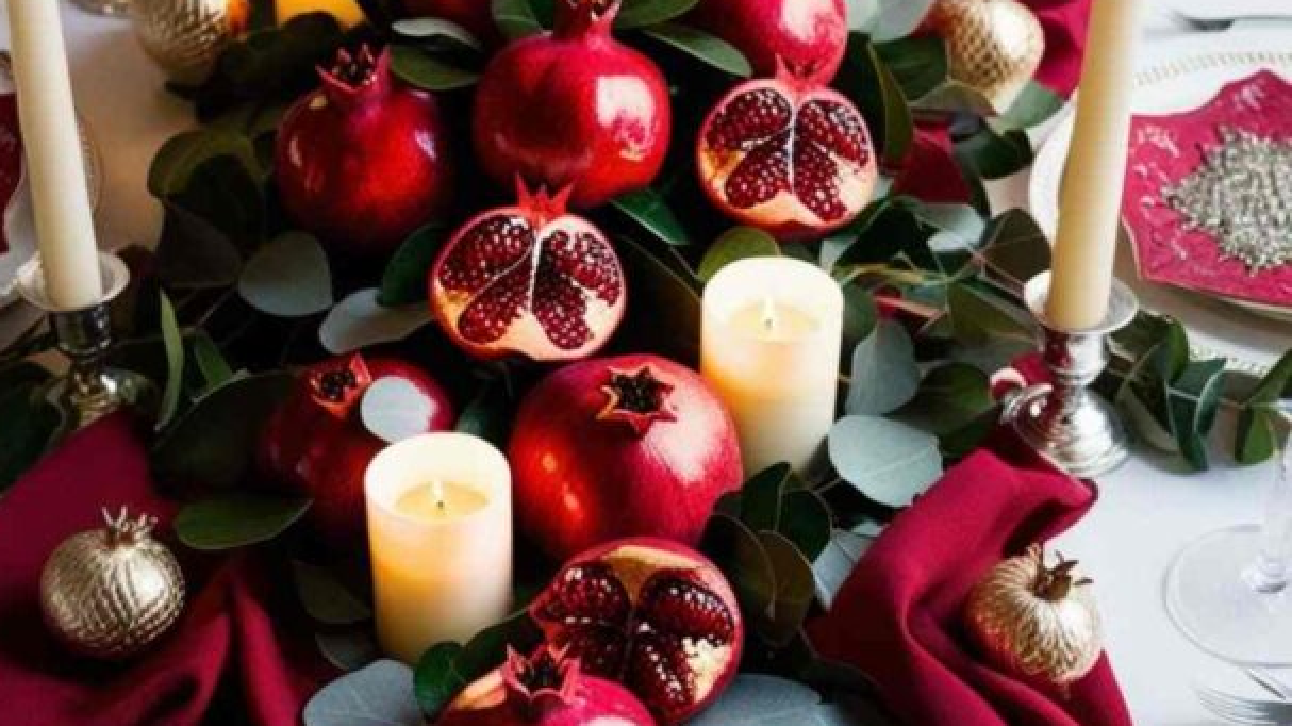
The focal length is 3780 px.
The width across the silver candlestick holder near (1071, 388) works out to 0.04 metres.
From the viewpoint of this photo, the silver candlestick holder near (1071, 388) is 1.64 metres away.
